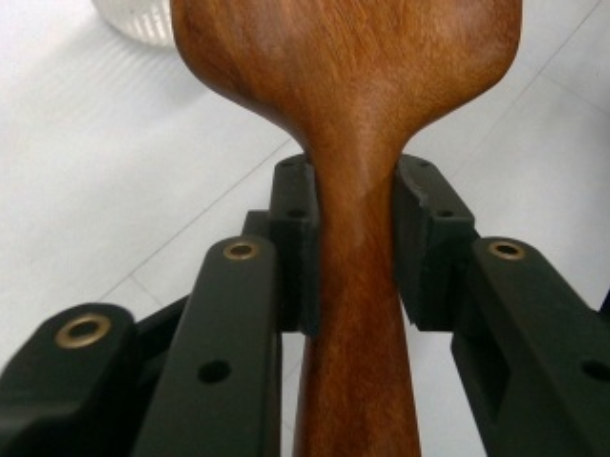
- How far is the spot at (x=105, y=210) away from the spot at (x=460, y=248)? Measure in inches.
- Around 8.0 inches
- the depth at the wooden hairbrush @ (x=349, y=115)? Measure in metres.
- Around 0.088 metres
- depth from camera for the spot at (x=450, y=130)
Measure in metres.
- Around 0.273 metres
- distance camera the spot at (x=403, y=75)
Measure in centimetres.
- Around 8.8 centimetres
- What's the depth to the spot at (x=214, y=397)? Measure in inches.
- Around 2.0 inches
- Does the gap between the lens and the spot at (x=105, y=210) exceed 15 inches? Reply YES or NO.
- NO
